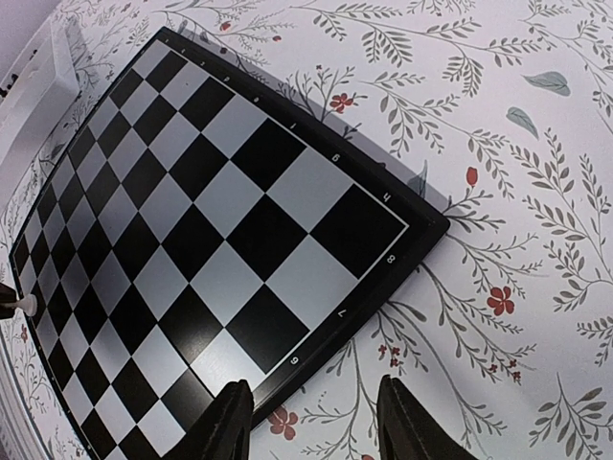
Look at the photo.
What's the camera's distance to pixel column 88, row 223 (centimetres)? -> Somewhere near 20.1 cm.
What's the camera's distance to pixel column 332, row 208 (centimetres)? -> Somewhere near 15.1 cm.
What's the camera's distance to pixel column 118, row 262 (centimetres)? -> Somewhere near 18.4 cm.
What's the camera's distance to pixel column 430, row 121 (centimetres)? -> Somewhere near 16.3 cm.
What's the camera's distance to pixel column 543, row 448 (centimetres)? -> Somewhere near 10.9 cm.
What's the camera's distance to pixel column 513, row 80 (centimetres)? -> Somewhere near 15.3 cm.
